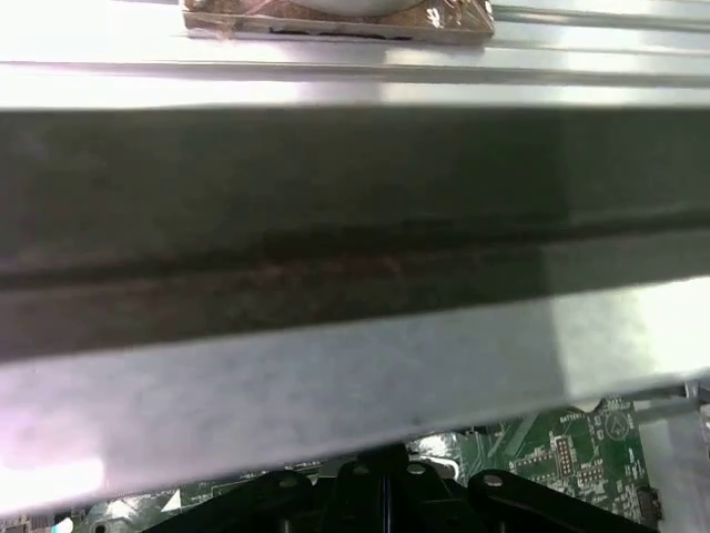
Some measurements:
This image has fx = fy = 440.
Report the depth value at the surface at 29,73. 18.7 centimetres
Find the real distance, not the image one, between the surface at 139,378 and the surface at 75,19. 17.0 centimetres
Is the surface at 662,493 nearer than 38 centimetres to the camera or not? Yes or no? Yes
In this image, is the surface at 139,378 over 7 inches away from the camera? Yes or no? No
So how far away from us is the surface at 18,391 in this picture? 11.8 centimetres
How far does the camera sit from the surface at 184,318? 13.6 centimetres
